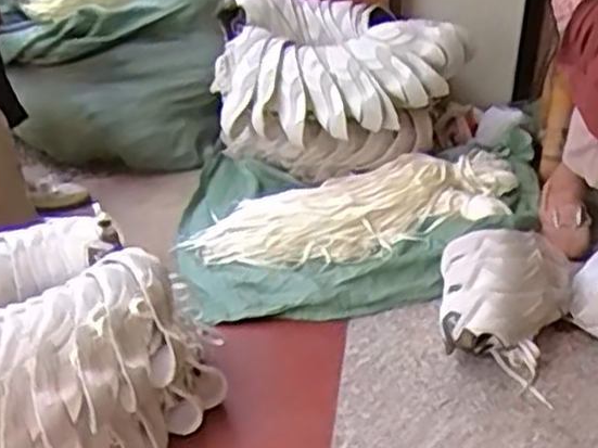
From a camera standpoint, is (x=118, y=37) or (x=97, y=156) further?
(x=97, y=156)

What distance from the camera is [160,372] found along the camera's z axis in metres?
1.105

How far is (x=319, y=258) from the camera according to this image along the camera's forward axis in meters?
1.469

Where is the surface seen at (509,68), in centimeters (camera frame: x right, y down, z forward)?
(45.9, -33.9, 180.3)

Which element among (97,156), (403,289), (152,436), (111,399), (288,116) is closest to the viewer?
(111,399)

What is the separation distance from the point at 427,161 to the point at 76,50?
33.08 inches

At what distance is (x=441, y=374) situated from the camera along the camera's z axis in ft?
4.061

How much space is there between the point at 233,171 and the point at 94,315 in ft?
2.128

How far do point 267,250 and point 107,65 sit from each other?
66.5 cm

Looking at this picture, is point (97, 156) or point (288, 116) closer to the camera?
point (288, 116)

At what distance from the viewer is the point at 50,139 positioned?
205.7 cm

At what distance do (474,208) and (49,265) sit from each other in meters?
0.716

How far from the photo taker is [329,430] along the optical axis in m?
1.164

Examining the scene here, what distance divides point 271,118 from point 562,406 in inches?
28.95

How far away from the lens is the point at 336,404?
1200mm

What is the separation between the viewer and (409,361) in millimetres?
1266

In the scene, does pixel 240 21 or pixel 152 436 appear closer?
pixel 152 436

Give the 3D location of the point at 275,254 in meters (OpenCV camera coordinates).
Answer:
(-0.041, 0.052, 1.469)

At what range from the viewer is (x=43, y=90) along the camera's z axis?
7.167 feet

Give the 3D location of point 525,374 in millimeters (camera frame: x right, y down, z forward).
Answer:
(344, 229, 1264)

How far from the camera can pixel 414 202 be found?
1499mm

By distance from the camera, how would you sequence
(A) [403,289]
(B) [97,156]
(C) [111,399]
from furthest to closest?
1. (B) [97,156]
2. (A) [403,289]
3. (C) [111,399]

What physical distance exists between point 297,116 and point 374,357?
472 millimetres
